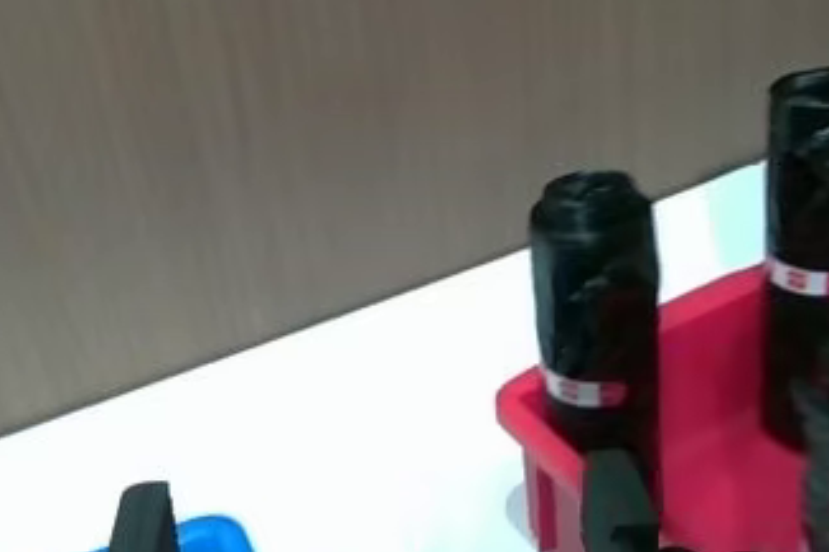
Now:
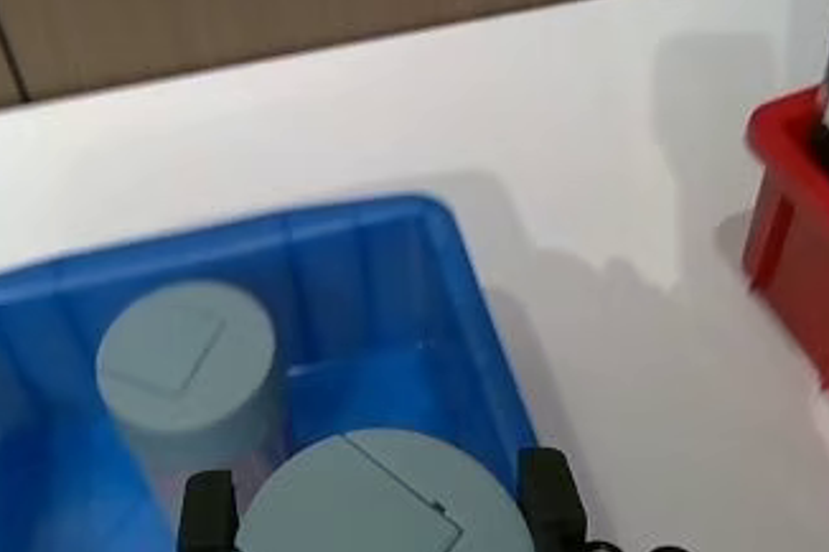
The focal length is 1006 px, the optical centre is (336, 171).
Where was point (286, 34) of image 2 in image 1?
[96, 382]
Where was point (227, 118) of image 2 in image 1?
[45, 472]
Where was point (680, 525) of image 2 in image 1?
out of view
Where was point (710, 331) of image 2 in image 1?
out of view
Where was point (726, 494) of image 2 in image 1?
out of view
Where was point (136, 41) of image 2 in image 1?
out of view
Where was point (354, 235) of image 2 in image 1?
out of view
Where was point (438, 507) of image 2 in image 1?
out of view
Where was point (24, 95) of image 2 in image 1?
out of view
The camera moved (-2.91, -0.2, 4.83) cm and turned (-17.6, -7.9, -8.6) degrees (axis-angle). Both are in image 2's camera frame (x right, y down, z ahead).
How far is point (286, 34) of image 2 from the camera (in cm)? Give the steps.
Match in image 1: (96, 382)
Lens distortion: small
Corrected for the turn = (96, 382) rotated by (17.6, 7.9, 8.6) degrees = (236, 42)
Disparity in x = 236 - 286 = -50 px
Pixels from centre = 236 - 336 = -100 px
Depth = (focal length * move right - pixels from centre * move ahead) / disparity = (1006 * (-2.91) - (-100) * 4.83) / (-50) = (-2927.46 - (-483)) / (-50) = -2444.46 / (-50) = 48.9 cm
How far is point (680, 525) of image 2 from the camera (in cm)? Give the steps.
Match in image 1: out of view, so can't triangulate
Depth by eye: about 31.3 cm
